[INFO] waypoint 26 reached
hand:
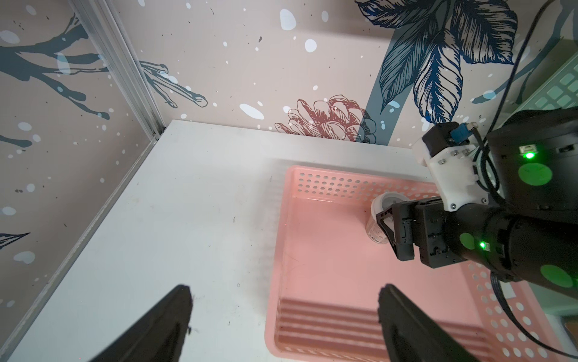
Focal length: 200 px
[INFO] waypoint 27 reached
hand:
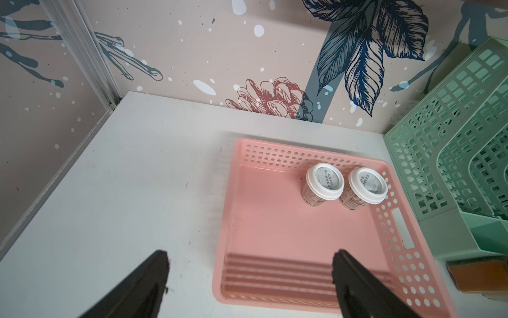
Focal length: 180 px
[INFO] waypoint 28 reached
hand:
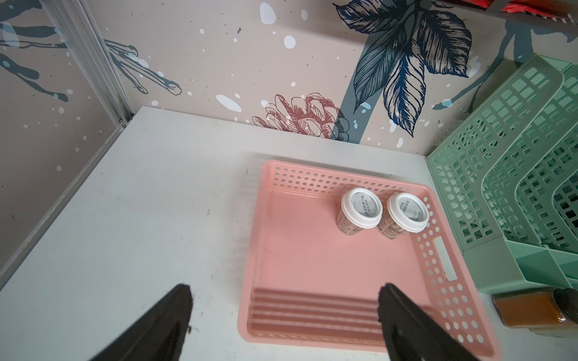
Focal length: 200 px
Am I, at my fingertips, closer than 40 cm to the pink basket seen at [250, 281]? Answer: yes
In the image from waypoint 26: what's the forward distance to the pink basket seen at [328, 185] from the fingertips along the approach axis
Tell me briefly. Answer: Looks like 27.9 cm.
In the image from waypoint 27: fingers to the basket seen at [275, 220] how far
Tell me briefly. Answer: 28.4 cm away.
